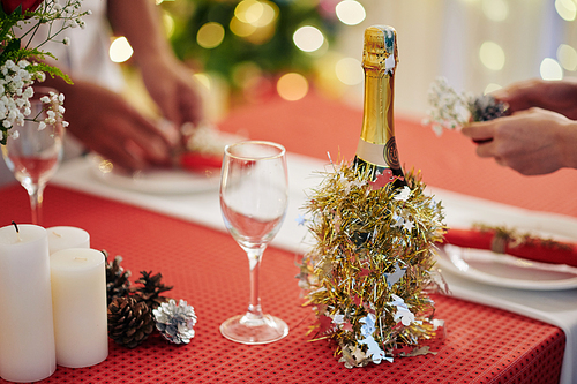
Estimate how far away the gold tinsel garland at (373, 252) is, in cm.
117.3
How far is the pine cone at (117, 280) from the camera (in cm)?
124.2
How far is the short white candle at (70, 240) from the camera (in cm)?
120.6
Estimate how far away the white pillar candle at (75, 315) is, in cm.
115.5
